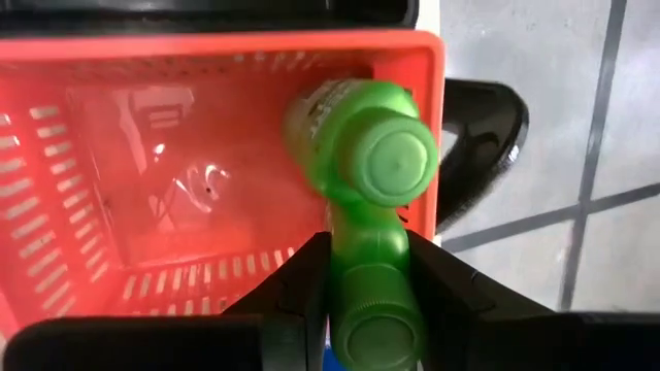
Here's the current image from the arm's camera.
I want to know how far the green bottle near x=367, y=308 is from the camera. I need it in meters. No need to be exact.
0.07 m or so.
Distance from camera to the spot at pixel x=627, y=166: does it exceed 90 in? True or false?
false
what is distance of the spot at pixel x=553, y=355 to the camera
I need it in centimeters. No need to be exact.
Close to 4 cm.
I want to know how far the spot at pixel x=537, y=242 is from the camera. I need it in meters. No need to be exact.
The camera is 1.50 m from the spot at pixel x=537, y=242.
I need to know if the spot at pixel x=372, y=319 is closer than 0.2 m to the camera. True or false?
true
